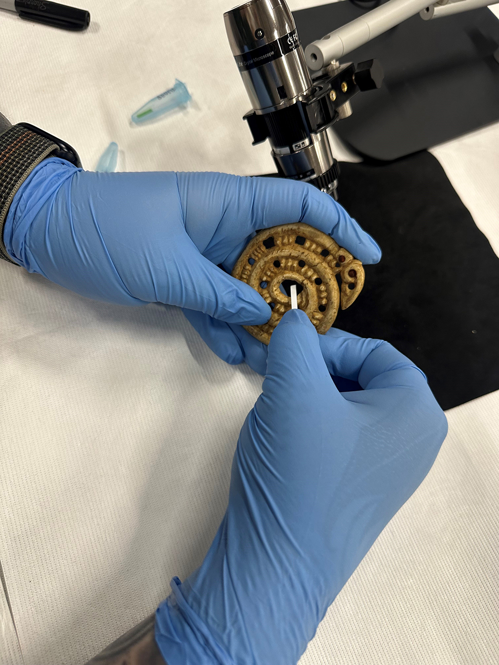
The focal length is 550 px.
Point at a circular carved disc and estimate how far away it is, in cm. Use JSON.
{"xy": [301, 269], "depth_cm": 24.8}
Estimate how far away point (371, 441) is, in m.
0.227
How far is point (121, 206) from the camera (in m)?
0.246
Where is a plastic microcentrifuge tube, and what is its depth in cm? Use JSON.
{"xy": [163, 103], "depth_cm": 33.0}
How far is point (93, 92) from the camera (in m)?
0.330
